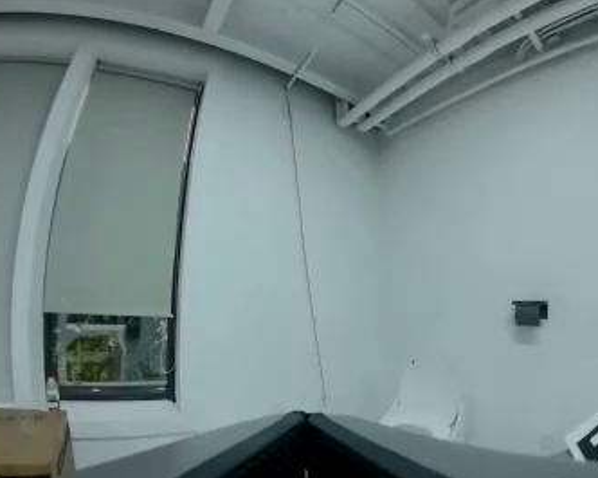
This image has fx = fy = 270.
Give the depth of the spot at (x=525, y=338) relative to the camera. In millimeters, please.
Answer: Roughly 1168 mm.
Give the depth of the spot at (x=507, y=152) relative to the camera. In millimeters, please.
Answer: Roughly 1443 mm.
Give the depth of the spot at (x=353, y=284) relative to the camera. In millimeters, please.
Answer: Roughly 1936 mm.
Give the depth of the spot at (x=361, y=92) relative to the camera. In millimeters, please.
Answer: Roughly 2120 mm.
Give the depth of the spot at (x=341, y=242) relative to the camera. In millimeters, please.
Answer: Roughly 1955 mm.
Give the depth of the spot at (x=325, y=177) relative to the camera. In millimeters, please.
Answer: Roughly 2009 mm.
